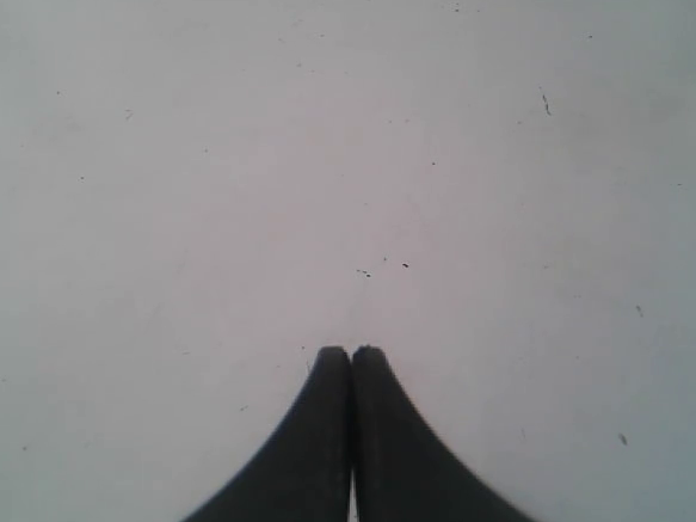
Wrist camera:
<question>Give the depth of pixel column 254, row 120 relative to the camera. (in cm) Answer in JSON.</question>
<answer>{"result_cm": 45.5}</answer>
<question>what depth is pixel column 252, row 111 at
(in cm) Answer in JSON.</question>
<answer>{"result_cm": 46.6}</answer>
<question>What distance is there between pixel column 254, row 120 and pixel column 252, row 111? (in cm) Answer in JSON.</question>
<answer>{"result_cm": 1.4}</answer>
